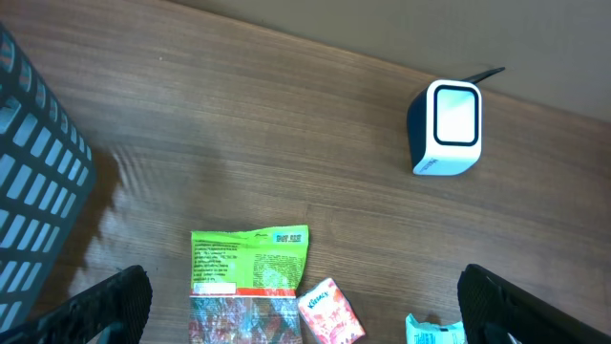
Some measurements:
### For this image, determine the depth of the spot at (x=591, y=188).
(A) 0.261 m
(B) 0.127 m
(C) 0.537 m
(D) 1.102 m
(C) 0.537 m

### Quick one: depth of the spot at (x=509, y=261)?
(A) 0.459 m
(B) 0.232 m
(A) 0.459 m

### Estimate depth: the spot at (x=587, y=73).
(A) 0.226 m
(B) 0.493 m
(B) 0.493 m

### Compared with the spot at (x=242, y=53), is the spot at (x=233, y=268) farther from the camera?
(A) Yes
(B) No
(B) No

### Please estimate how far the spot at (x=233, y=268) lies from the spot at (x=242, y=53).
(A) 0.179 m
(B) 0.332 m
(B) 0.332 m

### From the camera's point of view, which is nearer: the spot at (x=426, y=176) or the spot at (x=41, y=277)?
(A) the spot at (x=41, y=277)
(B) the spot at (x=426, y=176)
(A) the spot at (x=41, y=277)

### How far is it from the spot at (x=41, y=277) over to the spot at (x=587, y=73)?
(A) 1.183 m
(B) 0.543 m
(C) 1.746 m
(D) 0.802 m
(D) 0.802 m

